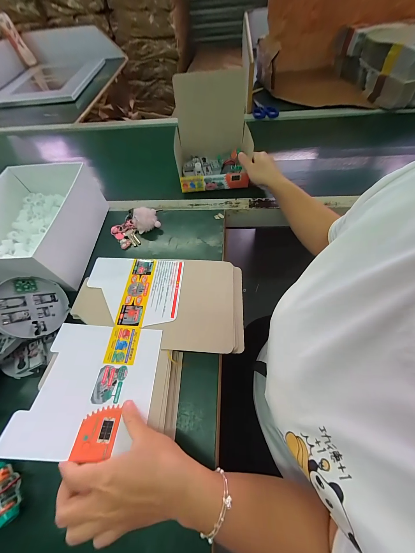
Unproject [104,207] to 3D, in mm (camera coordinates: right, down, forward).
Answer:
(-264, -177, 559)

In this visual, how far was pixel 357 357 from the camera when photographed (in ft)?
0.59

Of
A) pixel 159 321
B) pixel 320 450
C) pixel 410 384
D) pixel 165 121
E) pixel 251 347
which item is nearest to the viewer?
pixel 410 384

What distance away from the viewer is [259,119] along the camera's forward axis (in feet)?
2.39

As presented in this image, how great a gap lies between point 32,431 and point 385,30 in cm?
140.9

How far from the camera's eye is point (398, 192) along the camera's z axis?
209mm

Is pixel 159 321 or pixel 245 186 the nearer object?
pixel 159 321

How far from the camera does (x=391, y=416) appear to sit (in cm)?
15.0

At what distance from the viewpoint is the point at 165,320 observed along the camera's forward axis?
36.0 centimetres

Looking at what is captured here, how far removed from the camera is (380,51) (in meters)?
0.73

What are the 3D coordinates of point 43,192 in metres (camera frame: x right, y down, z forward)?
(-0.396, -0.203, 0.523)

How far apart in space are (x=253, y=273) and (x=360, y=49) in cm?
97.8

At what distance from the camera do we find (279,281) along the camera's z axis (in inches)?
51.44

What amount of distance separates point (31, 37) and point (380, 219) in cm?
189.7

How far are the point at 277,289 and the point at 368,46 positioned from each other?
1047mm

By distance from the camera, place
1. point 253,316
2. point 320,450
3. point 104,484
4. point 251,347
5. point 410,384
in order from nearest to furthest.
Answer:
1. point 410,384
2. point 320,450
3. point 104,484
4. point 251,347
5. point 253,316

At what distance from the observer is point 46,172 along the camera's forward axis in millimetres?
489

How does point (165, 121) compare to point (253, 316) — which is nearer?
point (165, 121)

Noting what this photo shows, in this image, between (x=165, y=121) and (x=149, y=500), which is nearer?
(x=149, y=500)

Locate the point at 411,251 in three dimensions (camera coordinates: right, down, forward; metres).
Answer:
(0.167, -0.021, 0.178)

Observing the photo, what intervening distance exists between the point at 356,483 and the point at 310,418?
46 mm

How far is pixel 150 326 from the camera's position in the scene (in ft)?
1.17

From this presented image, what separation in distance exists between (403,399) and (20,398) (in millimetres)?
501
